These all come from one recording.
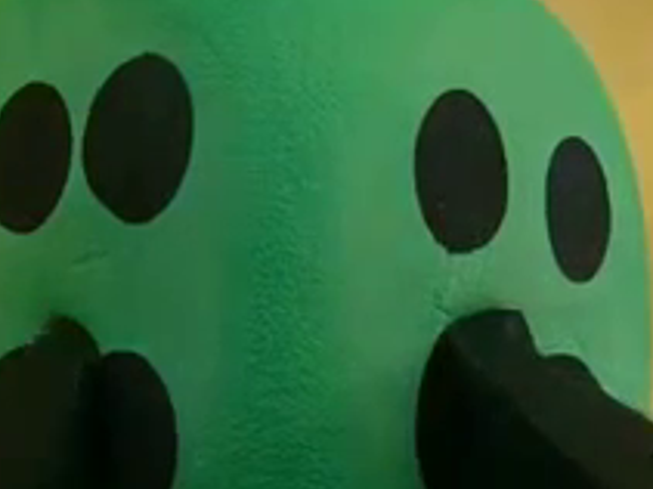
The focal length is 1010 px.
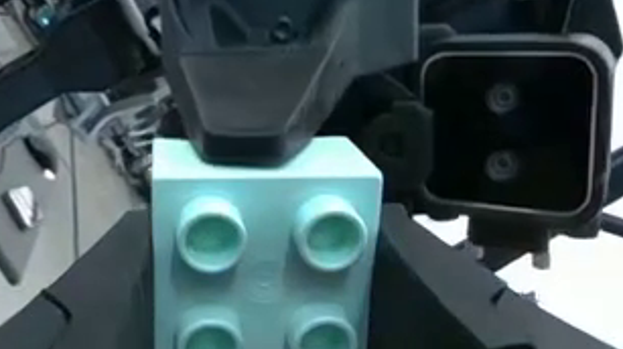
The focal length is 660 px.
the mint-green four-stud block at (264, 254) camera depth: 91 millimetres
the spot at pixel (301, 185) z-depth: 89 millimetres
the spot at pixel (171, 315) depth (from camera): 91 millimetres
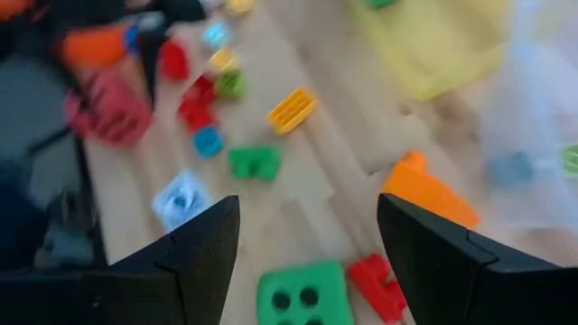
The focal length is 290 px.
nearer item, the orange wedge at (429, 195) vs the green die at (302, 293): the green die
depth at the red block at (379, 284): 288 millimetres
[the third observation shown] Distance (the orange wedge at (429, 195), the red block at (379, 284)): 102 millimetres
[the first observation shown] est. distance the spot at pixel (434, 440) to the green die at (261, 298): 20 millimetres
